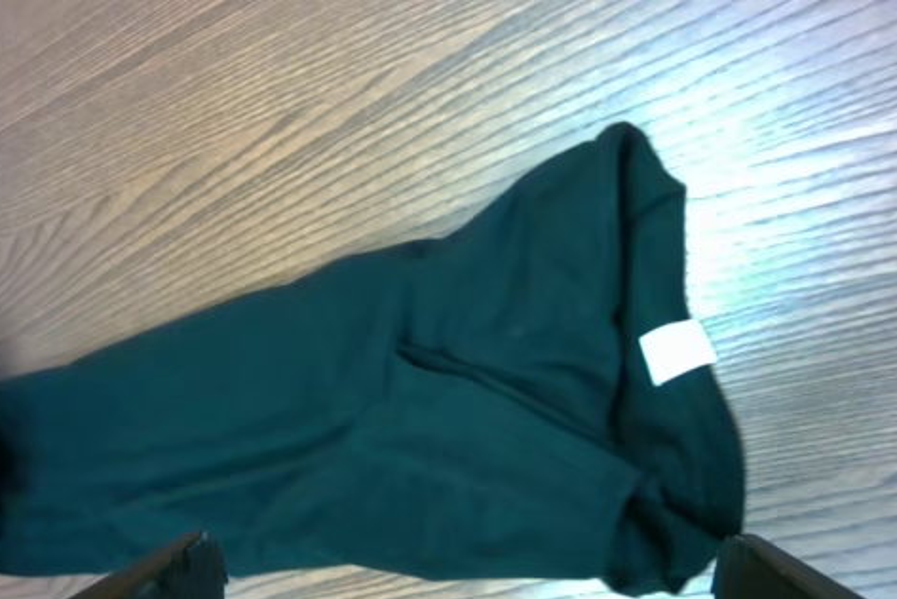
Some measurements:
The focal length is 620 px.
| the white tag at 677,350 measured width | 0.033 m |
